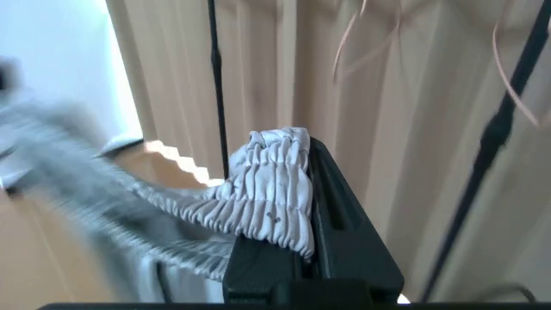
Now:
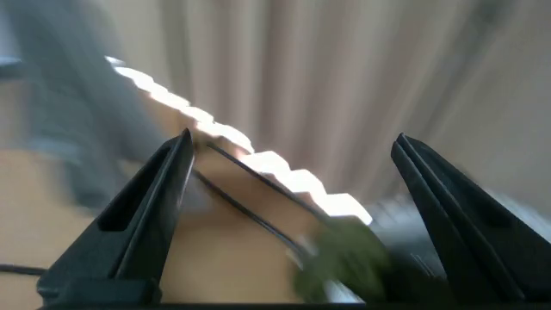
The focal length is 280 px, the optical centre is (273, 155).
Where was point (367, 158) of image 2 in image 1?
[407, 249]
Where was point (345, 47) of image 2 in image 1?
[372, 148]
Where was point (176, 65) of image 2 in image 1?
[220, 161]
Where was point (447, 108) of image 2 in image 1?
[482, 203]
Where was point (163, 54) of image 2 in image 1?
[210, 152]
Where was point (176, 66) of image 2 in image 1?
[220, 161]
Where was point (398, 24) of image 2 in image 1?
[418, 129]
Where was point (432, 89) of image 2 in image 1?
[463, 186]
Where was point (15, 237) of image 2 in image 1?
out of view
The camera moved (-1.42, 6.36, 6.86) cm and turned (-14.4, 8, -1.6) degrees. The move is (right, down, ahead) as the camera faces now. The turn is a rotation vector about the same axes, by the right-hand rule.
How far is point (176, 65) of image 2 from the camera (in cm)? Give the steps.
Match in image 1: (220, 161)
Lens distortion: small
With the camera's turn undone = (220, 161) rotated by (14.4, -8, 1.6) degrees = (177, 86)
Parallax in y = 86 - 65 = 21 px
Pixels from centre = 86 - 155 = -69 px
Depth = (focal length * move down - pixels from centre * move ahead) / parallax = (280 * 6.36 - (-69) * 6.86) / 21 = (1780.8 - (-473.34)) / 21 = 2254.14 / 21 = 107.3 cm
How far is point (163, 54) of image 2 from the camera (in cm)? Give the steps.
Match in image 1: (210, 152)
Lens distortion: small
With the camera's turn undone = (210, 152) rotated by (14.4, -8, 1.6) degrees = (165, 76)
Parallax in y = 76 - 54 = 22 px
Pixels from centre = 76 - 155 = -79 px
Depth = (focal length * move down - pixels from centre * move ahead) / parallax = (280 * 6.36 - (-79) * 6.86) / 22 = (1780.8 - (-541.94)) / 22 = 2322.74 / 22 = 105.6 cm
